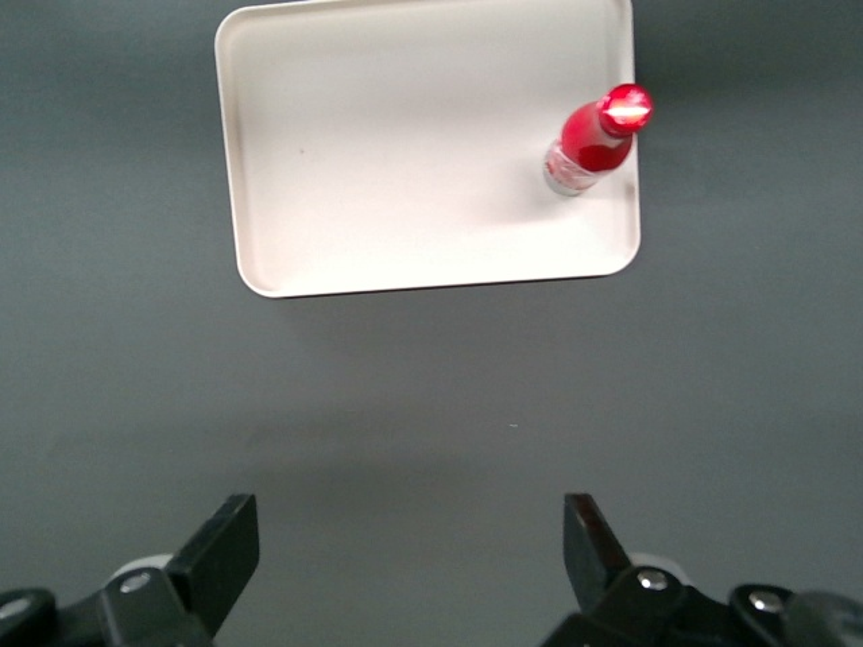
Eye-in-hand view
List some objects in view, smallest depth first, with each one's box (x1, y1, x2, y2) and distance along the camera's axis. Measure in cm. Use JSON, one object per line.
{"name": "red bottle", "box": [545, 84, 653, 195], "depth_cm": 34.2}
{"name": "white tray", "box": [216, 0, 641, 297], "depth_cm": 48.8}

